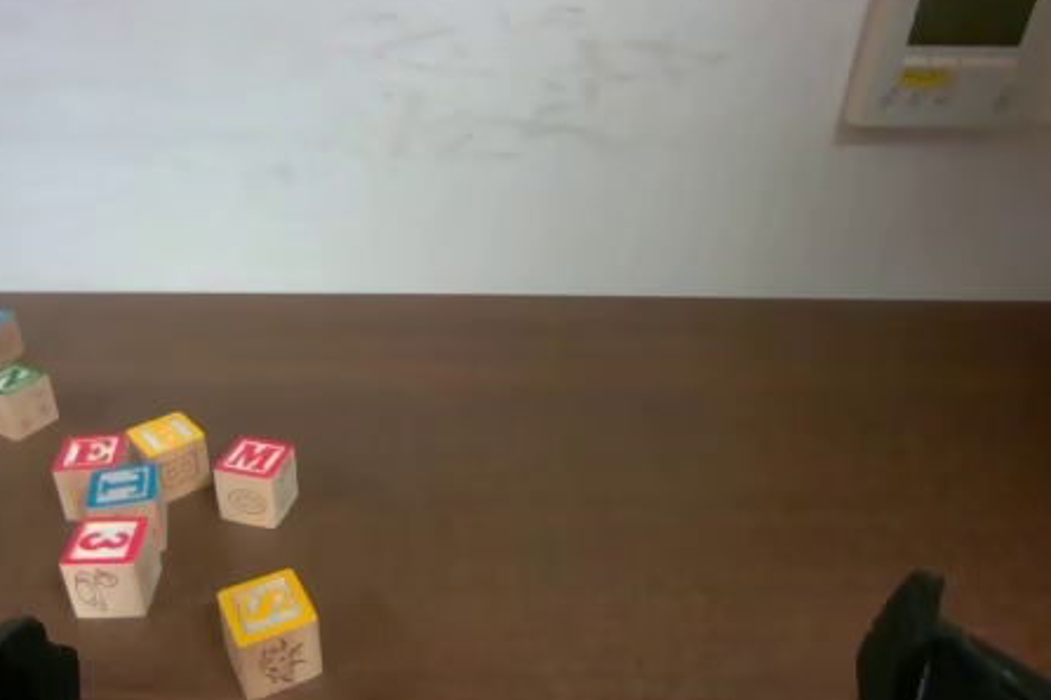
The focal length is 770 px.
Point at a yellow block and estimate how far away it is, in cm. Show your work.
Position in the image: (264, 607)
Opposite edges: (229, 619), (305, 594)
Size in the image = √((305 - 229)² + (619 - 594)²) = 80 px
Real size ≈ 2.9 cm
Depth = focal length · real size / size in the image = 770 · 2.9 / 80 = 27.9 cm
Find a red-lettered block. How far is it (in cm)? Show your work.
Position in the image: (114, 560)
Opposite edges: (111, 517), (111, 616)
Size in the image = 616 - 517 = 99 px
Real size ≈ 4.1 cm
Depth = focal length · real size / size in the image = 770 · 4.1 / 99 = 31.9 cm
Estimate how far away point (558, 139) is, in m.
0.576
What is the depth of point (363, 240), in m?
0.612
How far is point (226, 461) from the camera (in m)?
0.372
